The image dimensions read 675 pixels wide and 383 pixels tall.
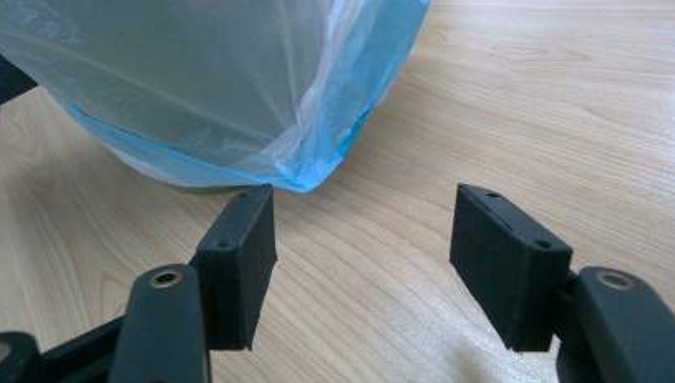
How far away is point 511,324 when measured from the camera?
0.246 feet

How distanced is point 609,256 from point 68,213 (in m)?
0.31

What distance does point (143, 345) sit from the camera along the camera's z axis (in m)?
0.05

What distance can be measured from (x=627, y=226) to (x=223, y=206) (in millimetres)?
197

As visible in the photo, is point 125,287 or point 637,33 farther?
point 637,33

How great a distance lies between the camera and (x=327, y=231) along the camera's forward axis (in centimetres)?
18.1

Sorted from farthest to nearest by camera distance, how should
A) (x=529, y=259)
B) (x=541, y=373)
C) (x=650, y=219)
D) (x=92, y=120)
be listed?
(x=92, y=120) → (x=650, y=219) → (x=541, y=373) → (x=529, y=259)

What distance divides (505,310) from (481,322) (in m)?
0.06

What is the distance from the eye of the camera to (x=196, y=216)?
0.21 metres

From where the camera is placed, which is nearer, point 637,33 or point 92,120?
point 92,120

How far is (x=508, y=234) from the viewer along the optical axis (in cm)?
7.6

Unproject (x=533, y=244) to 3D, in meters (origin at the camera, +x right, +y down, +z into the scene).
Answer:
(0.038, 0.010, 0.070)

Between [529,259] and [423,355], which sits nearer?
[529,259]

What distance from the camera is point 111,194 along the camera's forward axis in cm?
25.2

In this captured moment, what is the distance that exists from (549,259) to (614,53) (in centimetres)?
22.1

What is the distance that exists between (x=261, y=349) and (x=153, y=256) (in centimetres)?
9.3

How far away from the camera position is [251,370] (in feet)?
0.46

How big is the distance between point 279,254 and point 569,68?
20.6 cm

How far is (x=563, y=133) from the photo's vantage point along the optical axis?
0.614 ft

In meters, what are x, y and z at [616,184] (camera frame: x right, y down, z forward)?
(0.123, -0.003, 0.159)

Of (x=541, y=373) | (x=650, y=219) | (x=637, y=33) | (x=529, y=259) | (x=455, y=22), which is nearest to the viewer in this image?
(x=529, y=259)

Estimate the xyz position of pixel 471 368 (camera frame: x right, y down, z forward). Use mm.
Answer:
(46, 61, 125)

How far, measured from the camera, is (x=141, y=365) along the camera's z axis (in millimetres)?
51
